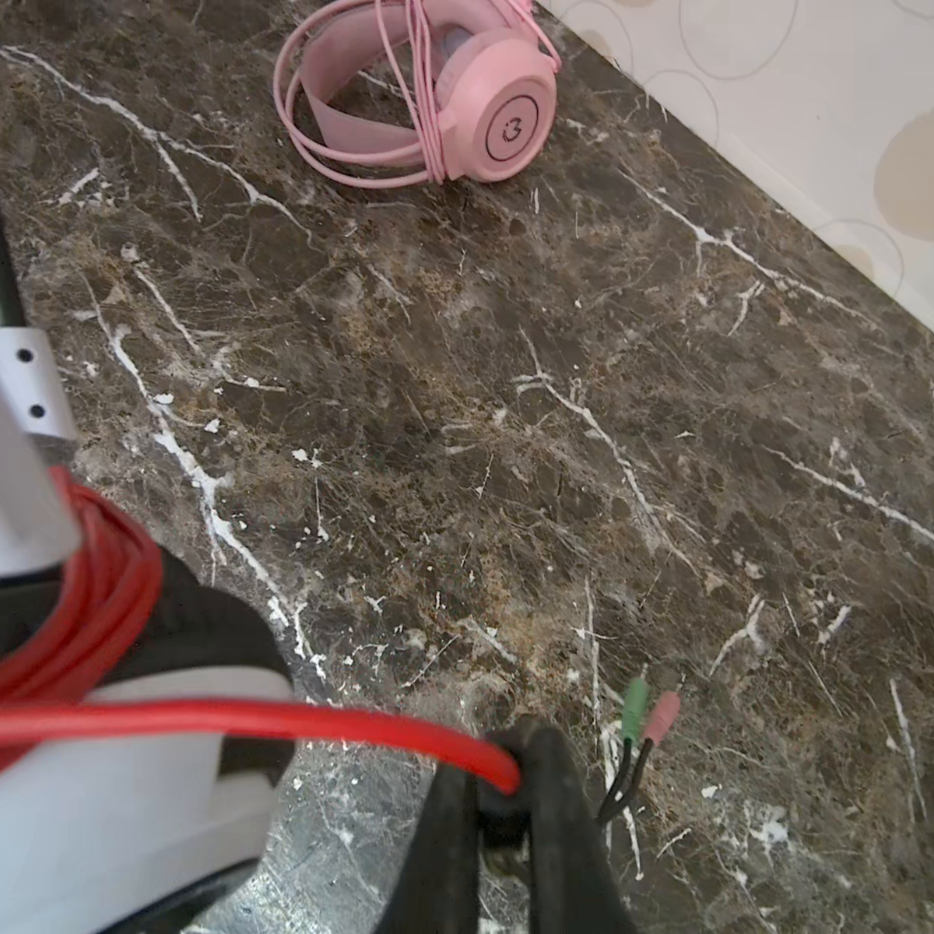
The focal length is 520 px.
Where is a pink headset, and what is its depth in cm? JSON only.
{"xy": [482, 102], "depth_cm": 39.0}
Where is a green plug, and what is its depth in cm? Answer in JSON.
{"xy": [633, 714], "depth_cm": 34.6}
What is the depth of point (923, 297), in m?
0.50
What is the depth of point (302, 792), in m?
0.31
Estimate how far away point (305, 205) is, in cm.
43.5
